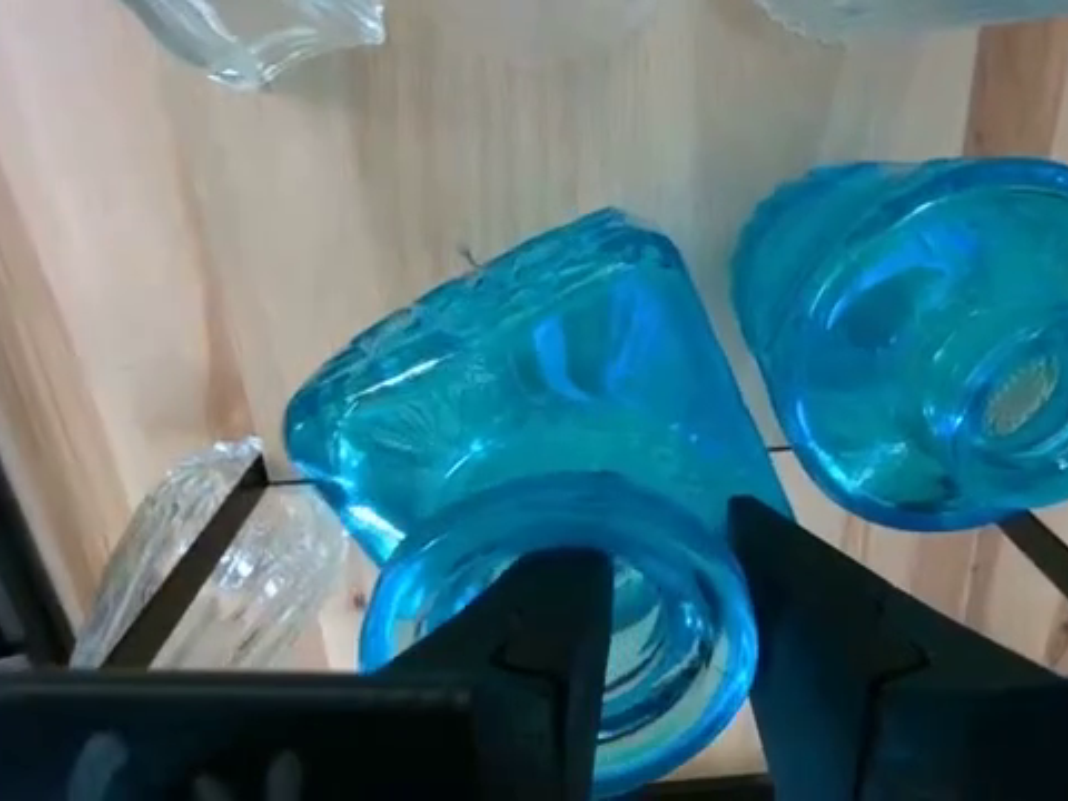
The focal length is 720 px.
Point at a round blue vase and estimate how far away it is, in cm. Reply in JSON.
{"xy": [953, 334], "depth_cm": 11.1}
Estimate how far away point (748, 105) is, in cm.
17.9
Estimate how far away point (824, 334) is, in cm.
12.1
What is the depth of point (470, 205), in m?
0.184
